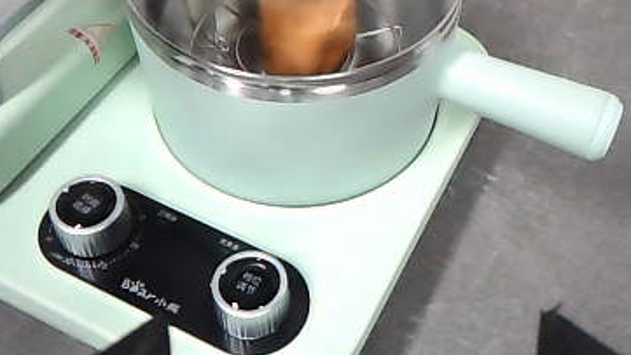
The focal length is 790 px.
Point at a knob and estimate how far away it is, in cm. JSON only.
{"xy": [252, 280], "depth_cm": 33.8}
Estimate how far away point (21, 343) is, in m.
0.395
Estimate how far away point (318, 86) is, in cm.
31.7
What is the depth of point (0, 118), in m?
0.368
